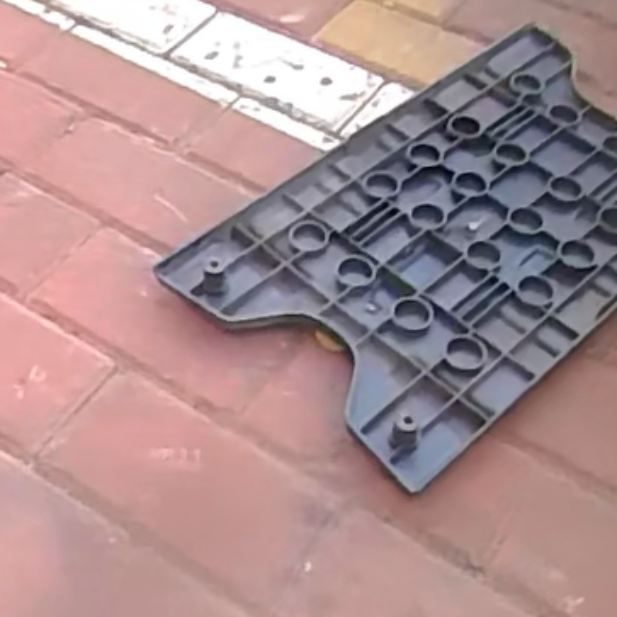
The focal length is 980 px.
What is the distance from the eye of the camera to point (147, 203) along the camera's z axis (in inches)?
32.36

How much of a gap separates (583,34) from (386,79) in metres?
0.23

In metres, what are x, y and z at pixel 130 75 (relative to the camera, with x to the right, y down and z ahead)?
(-0.171, -0.223, 0.939)

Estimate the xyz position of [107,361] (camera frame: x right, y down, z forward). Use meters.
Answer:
(-0.146, 0.039, 0.714)

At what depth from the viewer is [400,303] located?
0.73m

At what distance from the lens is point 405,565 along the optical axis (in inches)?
24.32

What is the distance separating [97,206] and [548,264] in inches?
14.65

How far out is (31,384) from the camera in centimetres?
70.0

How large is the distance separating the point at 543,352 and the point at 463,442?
0.331ft

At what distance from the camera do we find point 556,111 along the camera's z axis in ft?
2.88

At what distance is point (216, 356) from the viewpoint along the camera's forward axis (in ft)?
2.34

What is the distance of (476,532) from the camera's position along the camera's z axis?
2.073 ft

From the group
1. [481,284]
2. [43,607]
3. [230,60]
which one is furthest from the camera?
[230,60]

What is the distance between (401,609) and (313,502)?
92 millimetres

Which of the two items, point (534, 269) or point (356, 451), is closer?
point (356, 451)

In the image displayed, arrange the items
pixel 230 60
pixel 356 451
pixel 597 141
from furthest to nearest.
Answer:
pixel 230 60
pixel 597 141
pixel 356 451

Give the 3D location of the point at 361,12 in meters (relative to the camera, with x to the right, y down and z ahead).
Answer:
(0.054, -0.303, 1.002)

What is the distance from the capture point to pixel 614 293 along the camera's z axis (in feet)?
2.41

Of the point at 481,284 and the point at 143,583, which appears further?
the point at 481,284

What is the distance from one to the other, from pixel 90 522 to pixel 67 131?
390 mm

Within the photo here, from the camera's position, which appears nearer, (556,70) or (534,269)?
(534,269)

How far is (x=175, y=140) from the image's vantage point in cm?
86.8

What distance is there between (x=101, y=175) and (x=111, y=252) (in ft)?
0.29
